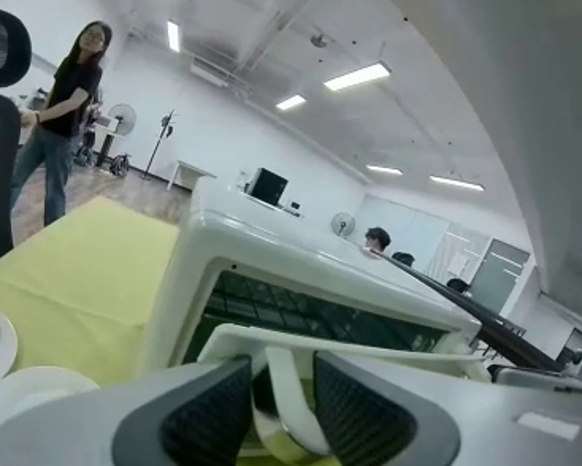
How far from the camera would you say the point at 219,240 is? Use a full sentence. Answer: The point at 219,240 has a depth from the camera of 14 cm.
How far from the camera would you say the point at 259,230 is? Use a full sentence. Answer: The point at 259,230 has a depth from the camera of 16 cm.
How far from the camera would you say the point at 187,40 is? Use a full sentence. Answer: The point at 187,40 has a depth from the camera of 410 cm.
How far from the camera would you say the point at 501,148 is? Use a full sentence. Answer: The point at 501,148 has a depth from the camera of 147 cm.
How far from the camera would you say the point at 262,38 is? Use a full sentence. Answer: The point at 262,38 has a depth from the camera of 357 cm.
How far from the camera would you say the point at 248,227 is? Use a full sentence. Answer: The point at 248,227 has a depth from the camera of 15 cm.
